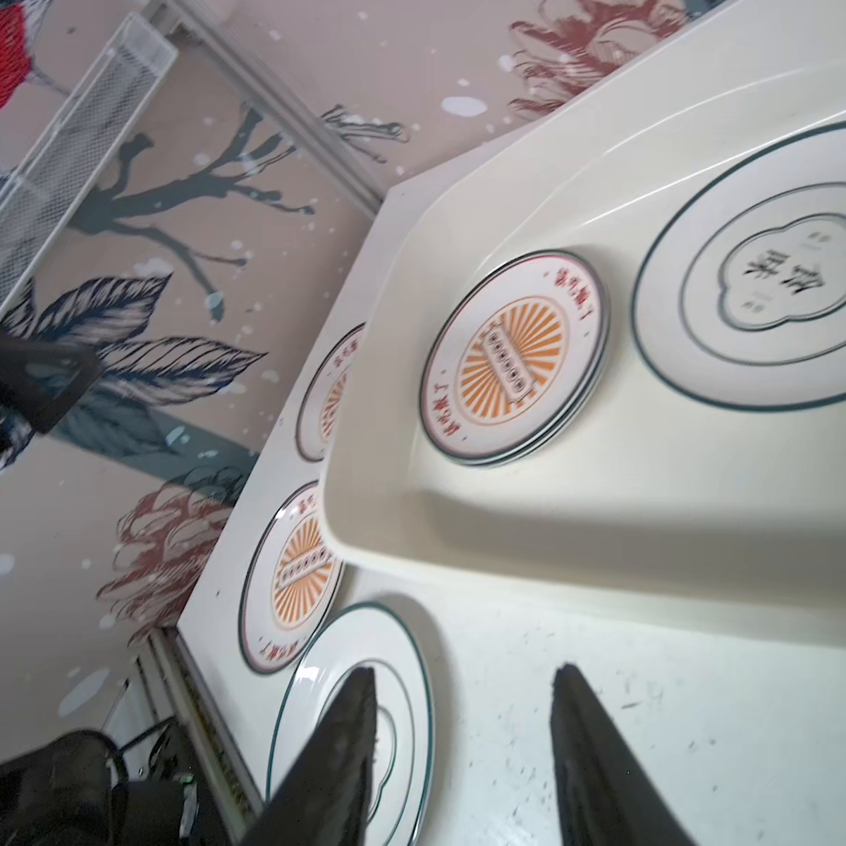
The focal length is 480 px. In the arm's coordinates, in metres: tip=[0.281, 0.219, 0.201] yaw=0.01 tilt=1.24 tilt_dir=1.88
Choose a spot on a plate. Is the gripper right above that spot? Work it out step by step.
Plate: at (364, 639)
Going straight down, the gripper lands at: (737, 750)
Error right in the image ≈ -0.250 m
Error up in the image ≈ 0.084 m
Image right, in the arm's axes = (cos(yaw), sin(yaw)) = (cos(0.01), sin(0.01)) = (1.000, 0.010)
Image up, in the arm's axes = (-sin(yaw), cos(yaw)) = (-0.010, 1.000)
Move = error right · image right + error up · image up = -0.250 · (1.000, 0.010) + 0.084 · (-0.010, 1.000) = (-0.251, 0.082) m
Goal = tip + move = (0.281, 0.219) + (-0.251, 0.082) = (0.030, 0.301) m
Length of the move = √((-0.251)² + 0.082²) = 0.264 m
Lined up (within 0.02 m)? 0.264 ≥ 0.02, so no
